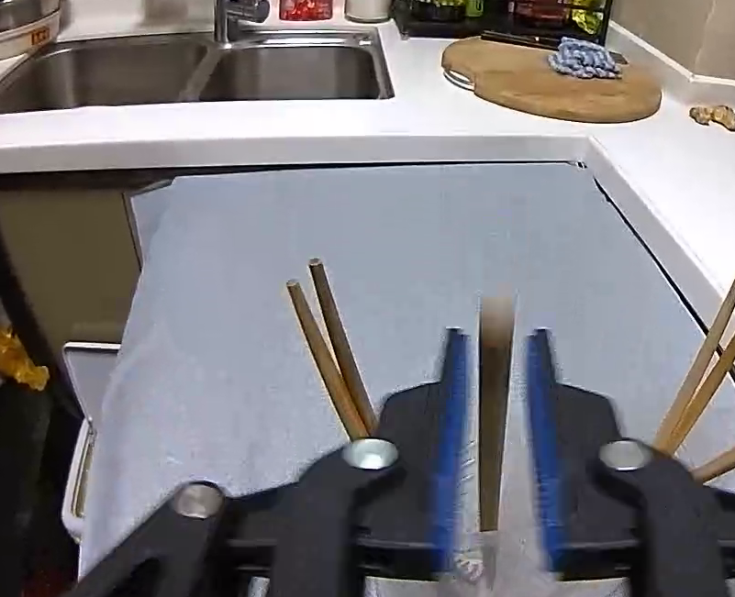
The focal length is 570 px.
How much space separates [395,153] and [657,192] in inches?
11.82

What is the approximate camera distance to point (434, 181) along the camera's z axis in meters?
0.626

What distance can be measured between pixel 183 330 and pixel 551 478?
0.425 m

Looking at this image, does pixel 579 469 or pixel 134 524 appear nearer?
pixel 579 469

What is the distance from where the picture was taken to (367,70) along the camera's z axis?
83.9 cm

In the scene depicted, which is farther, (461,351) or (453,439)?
(461,351)

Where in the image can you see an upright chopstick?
(493, 414)

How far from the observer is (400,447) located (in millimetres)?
87

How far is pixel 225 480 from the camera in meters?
0.358

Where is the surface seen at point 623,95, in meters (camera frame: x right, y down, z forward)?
(0.360, -0.287, 0.705)

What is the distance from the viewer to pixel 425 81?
2.495 feet

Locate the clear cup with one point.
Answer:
(489, 592)

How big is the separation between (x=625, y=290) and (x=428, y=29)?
0.652 meters

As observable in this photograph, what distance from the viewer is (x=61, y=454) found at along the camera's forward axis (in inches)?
31.46

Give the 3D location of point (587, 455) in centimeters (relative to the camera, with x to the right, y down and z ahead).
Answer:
(3.2, 2.5, 7.8)

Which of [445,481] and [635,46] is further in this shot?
[635,46]

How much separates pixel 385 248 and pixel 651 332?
257mm

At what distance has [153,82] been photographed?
875 mm

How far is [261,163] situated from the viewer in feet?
2.077
